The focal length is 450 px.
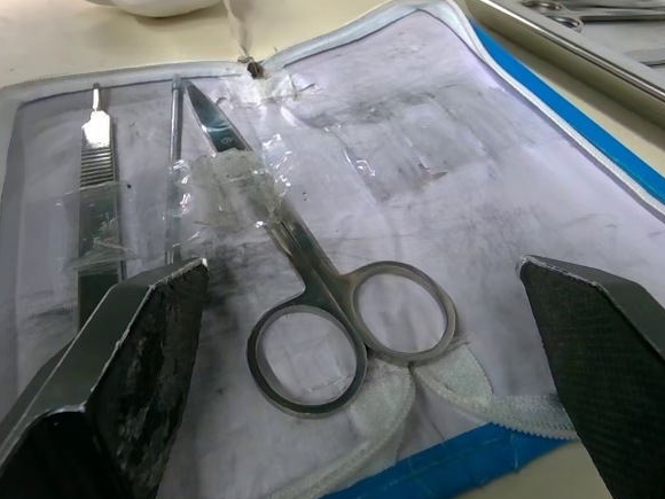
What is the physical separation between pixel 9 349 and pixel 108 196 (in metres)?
0.045

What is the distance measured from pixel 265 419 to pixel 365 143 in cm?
8.6

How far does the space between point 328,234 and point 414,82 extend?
7.8 centimetres

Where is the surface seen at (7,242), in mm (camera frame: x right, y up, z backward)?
(-78, 2, -105)

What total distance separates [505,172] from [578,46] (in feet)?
0.233

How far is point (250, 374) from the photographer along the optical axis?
9.2 cm

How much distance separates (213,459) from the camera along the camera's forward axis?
0.081 m

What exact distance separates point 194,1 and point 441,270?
0.182 metres

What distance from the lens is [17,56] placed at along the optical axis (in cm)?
18.6

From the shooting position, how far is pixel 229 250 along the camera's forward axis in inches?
4.37

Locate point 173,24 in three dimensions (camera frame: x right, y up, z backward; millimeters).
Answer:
(-77, 109, -212)

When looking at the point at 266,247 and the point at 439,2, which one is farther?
the point at 439,2

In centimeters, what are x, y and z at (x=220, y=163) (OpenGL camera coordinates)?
(-3.2, 2.4, -12.6)

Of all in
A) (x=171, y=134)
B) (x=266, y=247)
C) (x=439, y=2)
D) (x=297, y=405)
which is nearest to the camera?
(x=297, y=405)

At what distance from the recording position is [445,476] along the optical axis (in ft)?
0.263

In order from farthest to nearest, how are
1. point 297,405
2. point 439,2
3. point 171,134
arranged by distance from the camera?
point 439,2 > point 171,134 > point 297,405

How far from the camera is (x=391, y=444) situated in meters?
0.083

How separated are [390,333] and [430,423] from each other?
2.1 centimetres

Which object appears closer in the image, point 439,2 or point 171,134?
point 171,134

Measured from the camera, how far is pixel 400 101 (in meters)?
0.153

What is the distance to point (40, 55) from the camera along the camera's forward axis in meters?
0.188

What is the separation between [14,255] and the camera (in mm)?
103

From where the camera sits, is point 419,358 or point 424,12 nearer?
point 419,358
